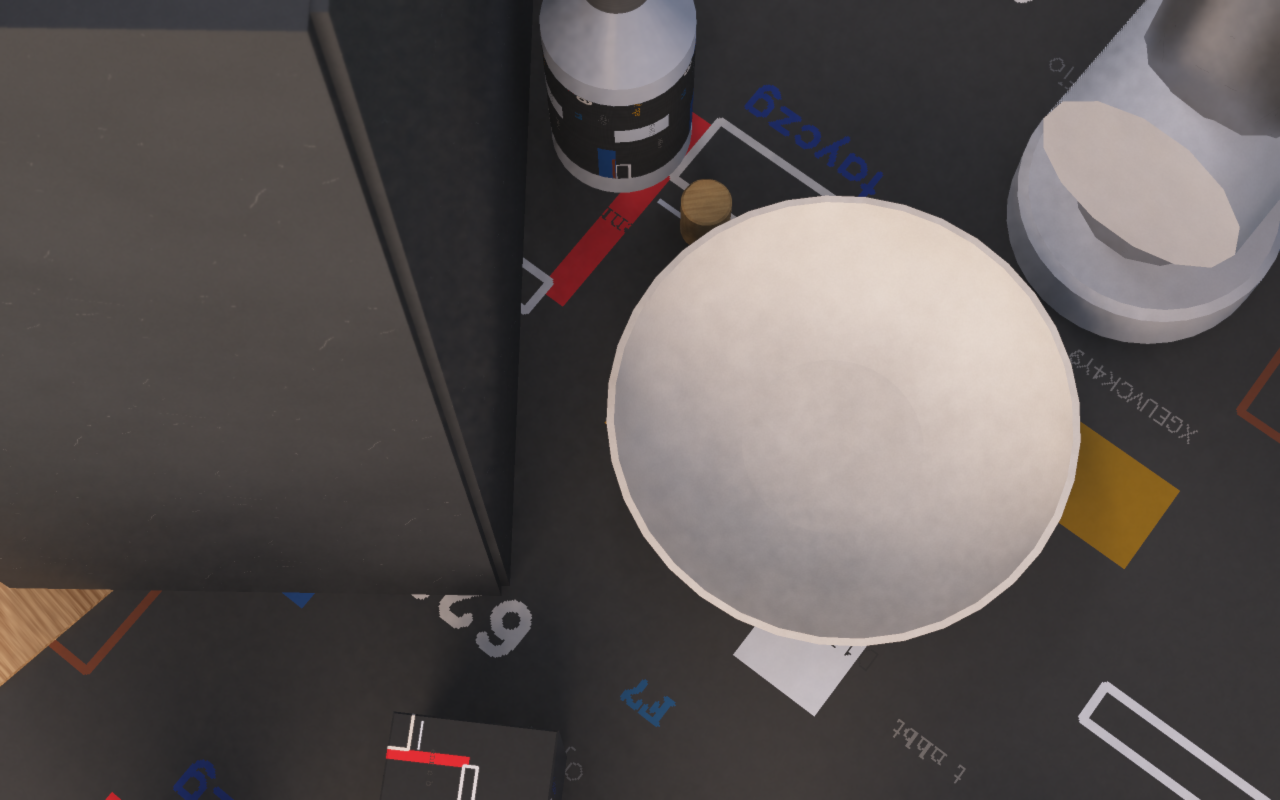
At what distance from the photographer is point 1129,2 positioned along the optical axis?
2.944 ft

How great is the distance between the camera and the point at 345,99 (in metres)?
0.388

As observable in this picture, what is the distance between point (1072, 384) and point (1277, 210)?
13.0 centimetres

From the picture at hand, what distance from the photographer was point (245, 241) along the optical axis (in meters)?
0.448

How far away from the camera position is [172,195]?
0.424m

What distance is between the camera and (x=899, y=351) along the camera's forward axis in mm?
837

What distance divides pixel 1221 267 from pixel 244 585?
43.6 cm

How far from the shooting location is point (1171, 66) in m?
0.691

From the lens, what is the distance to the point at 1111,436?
2.724ft

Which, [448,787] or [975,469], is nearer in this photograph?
[448,787]

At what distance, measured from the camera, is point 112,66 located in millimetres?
367

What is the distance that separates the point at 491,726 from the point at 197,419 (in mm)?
198

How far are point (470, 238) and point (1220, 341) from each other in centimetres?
38.4

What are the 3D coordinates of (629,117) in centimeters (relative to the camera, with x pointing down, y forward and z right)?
(-11.8, 79.7, -0.4)

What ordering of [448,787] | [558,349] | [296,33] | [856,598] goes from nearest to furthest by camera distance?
[296,33]
[448,787]
[856,598]
[558,349]

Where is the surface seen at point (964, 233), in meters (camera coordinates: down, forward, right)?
(-0.070, 0.806, 0.137)

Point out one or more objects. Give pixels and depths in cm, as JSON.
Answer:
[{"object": "bowl", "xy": [843, 420], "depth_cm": 82.9}]

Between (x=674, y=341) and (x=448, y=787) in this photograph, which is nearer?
(x=448, y=787)
